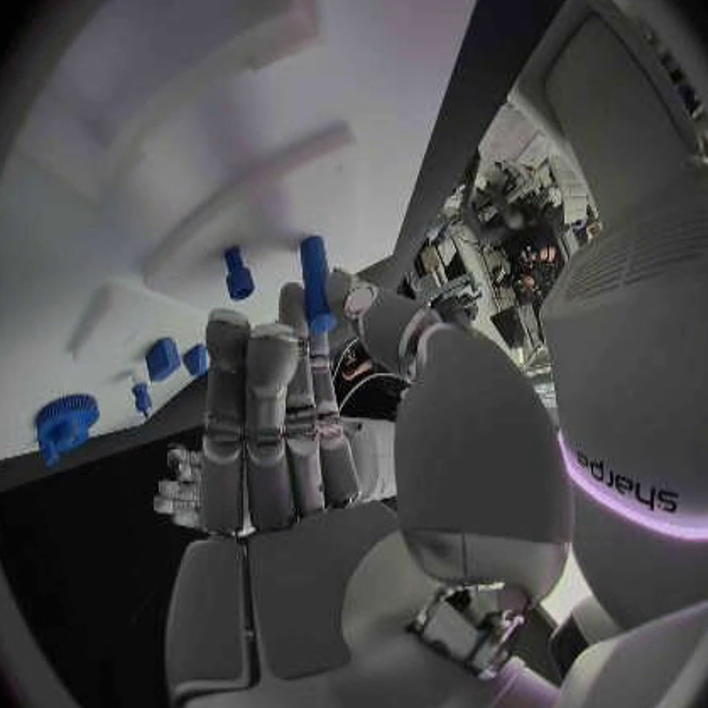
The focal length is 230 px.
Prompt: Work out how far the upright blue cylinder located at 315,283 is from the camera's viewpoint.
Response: 12.4 centimeters

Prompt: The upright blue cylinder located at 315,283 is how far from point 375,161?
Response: 6.3 centimeters

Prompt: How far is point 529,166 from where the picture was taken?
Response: 187.1 centimeters

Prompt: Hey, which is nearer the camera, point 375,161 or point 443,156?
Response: point 375,161

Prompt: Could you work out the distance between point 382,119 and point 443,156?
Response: 7.4 centimeters

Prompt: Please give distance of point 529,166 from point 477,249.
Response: 124.7 centimeters

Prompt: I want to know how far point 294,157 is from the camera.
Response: 8.0 centimeters

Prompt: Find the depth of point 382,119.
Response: 8.2 centimeters

